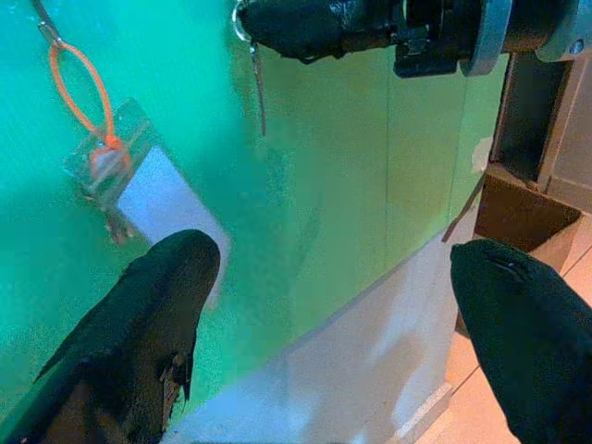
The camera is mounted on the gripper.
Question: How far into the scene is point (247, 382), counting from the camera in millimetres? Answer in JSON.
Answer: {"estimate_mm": 344}

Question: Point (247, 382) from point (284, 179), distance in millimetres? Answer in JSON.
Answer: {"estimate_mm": 197}

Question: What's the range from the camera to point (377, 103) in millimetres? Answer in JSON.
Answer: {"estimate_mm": 291}

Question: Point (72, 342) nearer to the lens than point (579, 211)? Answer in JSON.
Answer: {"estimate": true}

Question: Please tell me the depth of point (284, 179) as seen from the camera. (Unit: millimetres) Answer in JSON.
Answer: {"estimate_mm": 264}

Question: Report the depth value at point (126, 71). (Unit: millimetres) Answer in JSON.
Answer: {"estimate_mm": 173}

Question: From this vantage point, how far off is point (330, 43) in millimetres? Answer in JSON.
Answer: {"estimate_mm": 166}

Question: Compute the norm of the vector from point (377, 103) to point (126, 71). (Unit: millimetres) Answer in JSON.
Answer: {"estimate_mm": 185}

